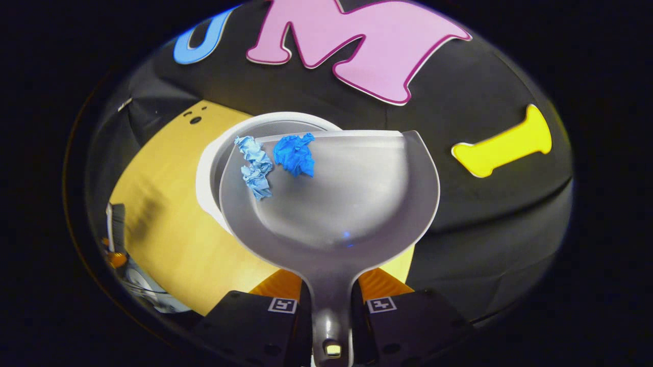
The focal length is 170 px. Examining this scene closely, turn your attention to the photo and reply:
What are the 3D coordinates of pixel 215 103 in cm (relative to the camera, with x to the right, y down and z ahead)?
(-32.3, -27.6, 32.4)

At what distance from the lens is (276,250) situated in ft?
0.423

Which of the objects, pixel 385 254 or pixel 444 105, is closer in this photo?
pixel 385 254

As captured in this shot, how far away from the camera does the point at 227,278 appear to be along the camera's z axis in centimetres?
17.8

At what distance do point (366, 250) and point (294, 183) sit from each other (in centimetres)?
10.4

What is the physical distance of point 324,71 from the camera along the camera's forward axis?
0.690 feet

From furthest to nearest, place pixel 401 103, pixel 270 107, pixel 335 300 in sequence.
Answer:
pixel 270 107 → pixel 401 103 → pixel 335 300

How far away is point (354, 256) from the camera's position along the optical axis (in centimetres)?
12.7

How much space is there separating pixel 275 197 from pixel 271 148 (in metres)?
0.068

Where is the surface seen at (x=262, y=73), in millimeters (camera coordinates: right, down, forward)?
(-132, -263, 232)

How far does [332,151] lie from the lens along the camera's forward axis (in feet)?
0.575

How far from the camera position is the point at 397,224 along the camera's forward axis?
0.138 m

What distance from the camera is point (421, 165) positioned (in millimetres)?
145

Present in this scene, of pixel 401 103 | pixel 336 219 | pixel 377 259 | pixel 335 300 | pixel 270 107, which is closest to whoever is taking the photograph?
pixel 335 300

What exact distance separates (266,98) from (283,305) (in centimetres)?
39.5

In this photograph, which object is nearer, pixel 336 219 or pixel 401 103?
pixel 336 219

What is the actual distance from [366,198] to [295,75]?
0.275m

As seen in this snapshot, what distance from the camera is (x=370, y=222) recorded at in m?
0.152

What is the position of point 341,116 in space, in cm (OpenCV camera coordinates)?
(2.9, -16.4, 30.2)

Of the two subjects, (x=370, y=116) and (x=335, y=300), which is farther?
(x=370, y=116)

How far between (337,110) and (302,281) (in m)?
0.317

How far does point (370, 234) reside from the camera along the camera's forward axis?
0.478 ft

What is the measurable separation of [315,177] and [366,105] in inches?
7.82
